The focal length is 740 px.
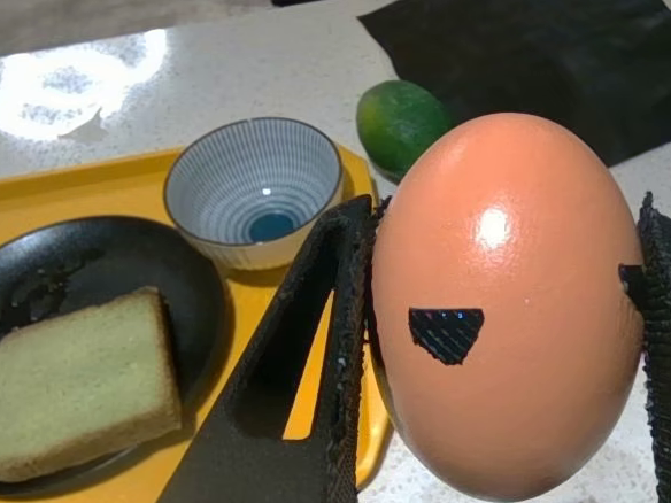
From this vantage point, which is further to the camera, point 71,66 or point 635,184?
point 71,66

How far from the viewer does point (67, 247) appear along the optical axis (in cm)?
54.1

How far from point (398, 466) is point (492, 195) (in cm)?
34.5

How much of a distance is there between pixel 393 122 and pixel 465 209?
430 mm

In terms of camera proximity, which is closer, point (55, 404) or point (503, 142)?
point (503, 142)

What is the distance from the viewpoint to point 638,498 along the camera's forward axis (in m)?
0.381

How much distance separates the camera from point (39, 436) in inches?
16.76

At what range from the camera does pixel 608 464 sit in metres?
0.395

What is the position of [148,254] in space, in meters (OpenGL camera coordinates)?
(-0.124, -0.002, -0.522)

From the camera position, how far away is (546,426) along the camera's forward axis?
98 mm

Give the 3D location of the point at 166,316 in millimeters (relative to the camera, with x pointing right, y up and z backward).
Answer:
(-103, -40, -477)

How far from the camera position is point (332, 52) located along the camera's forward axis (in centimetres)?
67.1

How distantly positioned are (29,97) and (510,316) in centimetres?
66.8

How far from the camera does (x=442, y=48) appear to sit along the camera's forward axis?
653 mm

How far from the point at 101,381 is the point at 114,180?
20.3 centimetres

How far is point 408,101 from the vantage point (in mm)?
520

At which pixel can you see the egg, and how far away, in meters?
[506,310], 0.092 meters

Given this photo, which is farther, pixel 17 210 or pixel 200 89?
pixel 200 89
